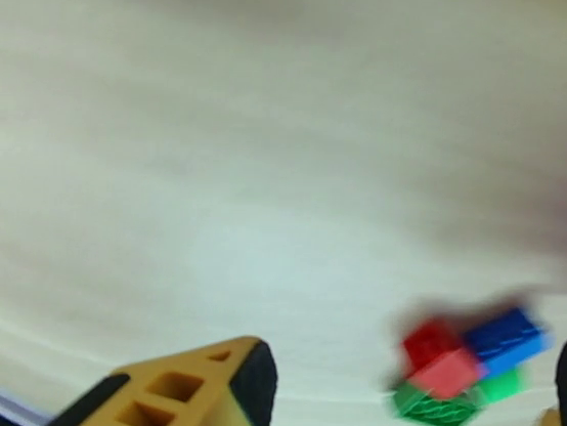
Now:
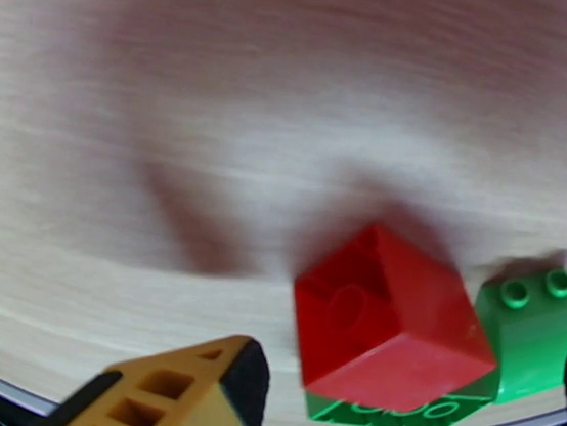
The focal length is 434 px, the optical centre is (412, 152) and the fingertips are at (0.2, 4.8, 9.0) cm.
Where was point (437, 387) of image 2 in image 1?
[460, 385]
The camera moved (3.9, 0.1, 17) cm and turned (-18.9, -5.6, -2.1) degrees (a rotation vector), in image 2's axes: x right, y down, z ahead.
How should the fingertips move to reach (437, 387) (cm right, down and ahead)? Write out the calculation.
Same point in image 1: (460, 385)
Lens distortion: too large to triangulate
Depth ≈ 9.7 cm
Right of the camera ≈ 0.6 cm
Down from the camera ≈ 6.0 cm
Offset = (right, down, depth) - fingertips = (0.6, 6.0, 9.7) - (0.2, 4.8, 9.0) = (0.4, 1.2, 0.7) cm
Between the fingers? maybe
